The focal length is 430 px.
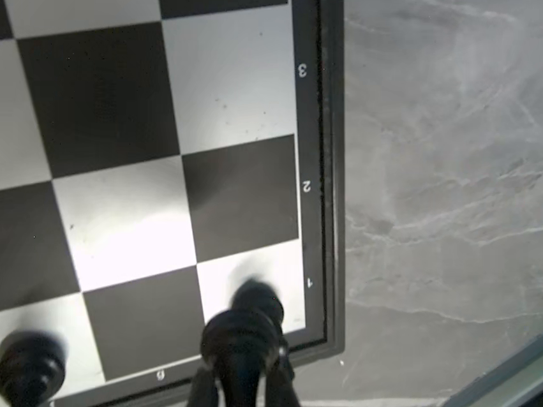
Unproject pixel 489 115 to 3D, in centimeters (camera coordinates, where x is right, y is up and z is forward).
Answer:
(8.8, 3.4, 17.8)

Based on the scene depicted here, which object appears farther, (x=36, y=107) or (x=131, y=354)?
(x=131, y=354)

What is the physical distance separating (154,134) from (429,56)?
10.5cm

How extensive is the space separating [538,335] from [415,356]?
0.249 feet

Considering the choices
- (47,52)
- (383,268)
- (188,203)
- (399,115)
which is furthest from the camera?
(383,268)

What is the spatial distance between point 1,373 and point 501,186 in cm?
20.0

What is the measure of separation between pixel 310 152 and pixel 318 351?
0.246ft

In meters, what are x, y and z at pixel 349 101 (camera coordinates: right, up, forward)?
(0.028, 0.036, 0.156)

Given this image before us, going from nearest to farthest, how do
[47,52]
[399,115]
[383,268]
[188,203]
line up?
[47,52] → [188,203] → [399,115] → [383,268]

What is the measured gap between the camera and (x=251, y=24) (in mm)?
114

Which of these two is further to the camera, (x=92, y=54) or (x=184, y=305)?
(x=184, y=305)

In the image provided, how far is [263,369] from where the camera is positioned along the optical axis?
0.096m

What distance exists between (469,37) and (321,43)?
73 mm

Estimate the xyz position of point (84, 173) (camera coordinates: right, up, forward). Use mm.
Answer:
(-53, 8, 116)

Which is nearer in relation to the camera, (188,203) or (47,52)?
(47,52)

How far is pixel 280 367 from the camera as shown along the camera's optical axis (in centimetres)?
10.2

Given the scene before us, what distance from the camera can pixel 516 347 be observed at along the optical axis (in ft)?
0.811

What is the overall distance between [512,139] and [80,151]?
17.1cm

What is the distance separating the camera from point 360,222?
181mm

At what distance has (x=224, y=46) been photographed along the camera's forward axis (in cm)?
11.4

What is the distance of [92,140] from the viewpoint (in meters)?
0.113

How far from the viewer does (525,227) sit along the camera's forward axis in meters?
0.211

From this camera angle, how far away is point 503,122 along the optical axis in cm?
18.2
